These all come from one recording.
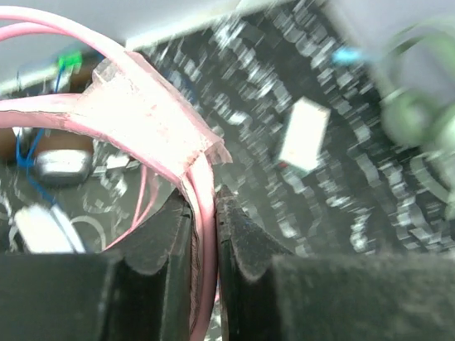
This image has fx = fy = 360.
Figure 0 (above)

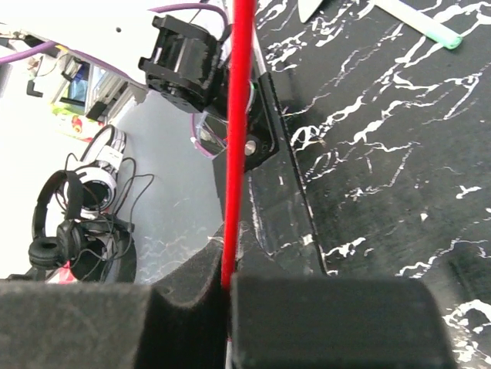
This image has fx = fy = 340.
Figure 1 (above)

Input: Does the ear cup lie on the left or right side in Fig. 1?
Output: left
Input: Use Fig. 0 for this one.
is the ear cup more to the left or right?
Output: right
